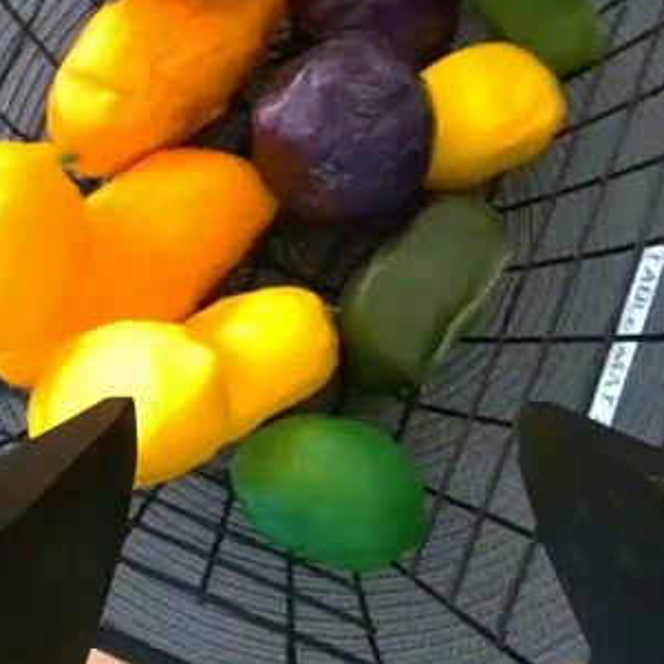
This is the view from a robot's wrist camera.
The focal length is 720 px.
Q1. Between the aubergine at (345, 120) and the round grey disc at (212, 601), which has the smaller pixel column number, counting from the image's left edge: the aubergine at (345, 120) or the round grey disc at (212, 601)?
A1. the round grey disc

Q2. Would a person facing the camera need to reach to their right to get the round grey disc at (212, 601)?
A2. yes

